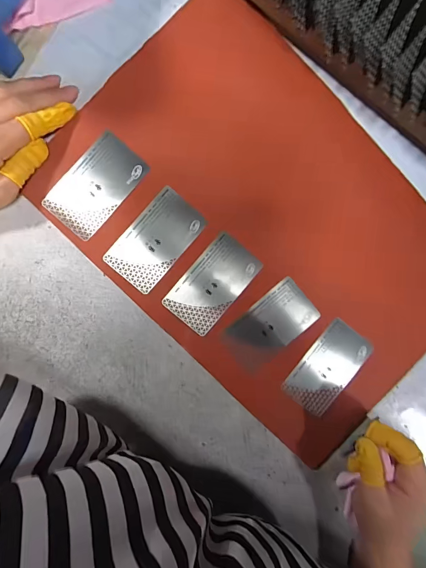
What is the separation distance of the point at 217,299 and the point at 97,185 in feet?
0.48

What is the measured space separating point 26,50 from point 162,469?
35.8 cm

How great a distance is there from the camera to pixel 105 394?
30.1cm

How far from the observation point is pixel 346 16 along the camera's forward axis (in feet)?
0.74

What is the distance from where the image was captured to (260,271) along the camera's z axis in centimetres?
29.7

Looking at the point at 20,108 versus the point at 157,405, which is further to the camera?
the point at 157,405

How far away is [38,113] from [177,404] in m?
0.28

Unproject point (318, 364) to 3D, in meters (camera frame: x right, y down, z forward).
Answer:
(0.101, 0.077, 0.306)

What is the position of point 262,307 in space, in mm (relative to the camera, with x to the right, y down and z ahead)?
(46, 22, 298)

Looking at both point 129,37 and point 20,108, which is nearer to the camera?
point 20,108

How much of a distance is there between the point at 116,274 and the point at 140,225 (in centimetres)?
4.9

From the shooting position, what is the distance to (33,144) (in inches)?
10.36

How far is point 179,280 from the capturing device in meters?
0.29

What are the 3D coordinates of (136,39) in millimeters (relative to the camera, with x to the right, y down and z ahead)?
(-67, -215, 281)

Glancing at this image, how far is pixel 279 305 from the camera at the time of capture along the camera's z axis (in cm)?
29.8

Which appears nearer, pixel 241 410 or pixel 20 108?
pixel 20 108

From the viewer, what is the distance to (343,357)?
308mm

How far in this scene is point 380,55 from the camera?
0.23 meters

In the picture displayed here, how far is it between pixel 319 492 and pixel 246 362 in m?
0.16

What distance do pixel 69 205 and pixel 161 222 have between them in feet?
0.26

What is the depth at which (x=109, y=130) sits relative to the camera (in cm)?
27.8
